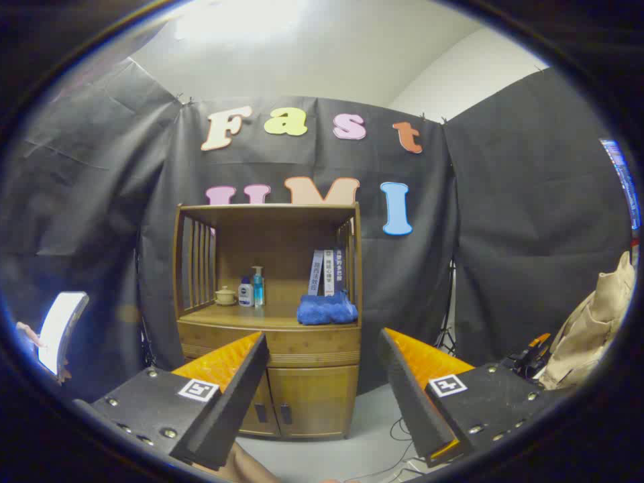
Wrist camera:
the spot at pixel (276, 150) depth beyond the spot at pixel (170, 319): 20.6 centimetres
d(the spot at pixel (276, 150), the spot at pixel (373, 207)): 59.5 centimetres
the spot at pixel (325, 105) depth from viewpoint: 110.3 centimetres
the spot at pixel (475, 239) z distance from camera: 99.3 centimetres
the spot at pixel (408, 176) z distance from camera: 111.2 centimetres
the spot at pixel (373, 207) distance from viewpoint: 105.6 centimetres
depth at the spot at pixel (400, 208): 107.4 centimetres
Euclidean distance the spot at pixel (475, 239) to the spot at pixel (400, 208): 47.7 centimetres
